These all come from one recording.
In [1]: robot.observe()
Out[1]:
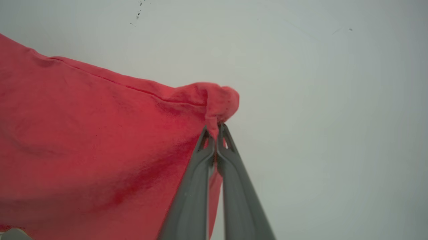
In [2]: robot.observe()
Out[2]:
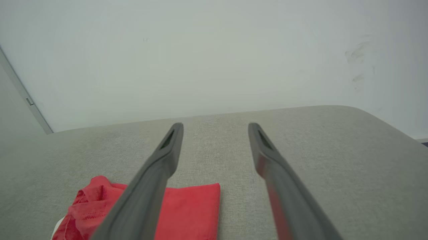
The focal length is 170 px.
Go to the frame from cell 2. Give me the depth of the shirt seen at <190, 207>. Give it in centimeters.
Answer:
21
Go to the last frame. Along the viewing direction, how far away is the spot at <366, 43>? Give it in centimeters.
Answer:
53
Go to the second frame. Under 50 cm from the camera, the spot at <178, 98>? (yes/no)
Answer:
no
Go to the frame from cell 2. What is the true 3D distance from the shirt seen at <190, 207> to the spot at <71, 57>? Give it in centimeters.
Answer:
80
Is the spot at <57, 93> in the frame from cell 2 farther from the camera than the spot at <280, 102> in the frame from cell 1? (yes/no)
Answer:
yes
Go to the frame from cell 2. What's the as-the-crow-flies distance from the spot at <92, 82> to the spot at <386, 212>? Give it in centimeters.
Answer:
93
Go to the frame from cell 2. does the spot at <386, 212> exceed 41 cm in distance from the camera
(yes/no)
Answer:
no
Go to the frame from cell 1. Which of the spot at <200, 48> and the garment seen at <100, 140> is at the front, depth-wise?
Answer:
garment seen at <100, 140>
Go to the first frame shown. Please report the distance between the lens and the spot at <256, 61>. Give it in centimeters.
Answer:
25
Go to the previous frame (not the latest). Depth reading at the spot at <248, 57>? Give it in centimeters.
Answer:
26
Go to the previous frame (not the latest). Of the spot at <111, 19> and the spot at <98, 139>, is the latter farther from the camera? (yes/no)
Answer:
no
